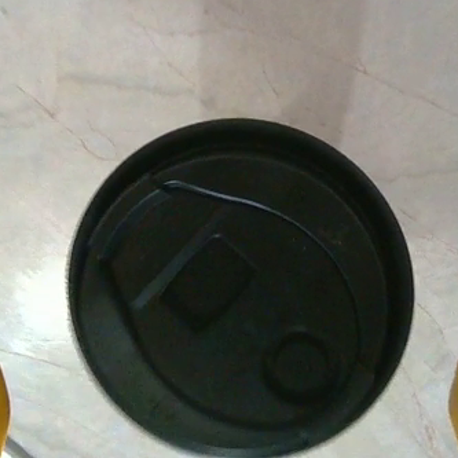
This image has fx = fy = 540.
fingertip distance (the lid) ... 4 cm
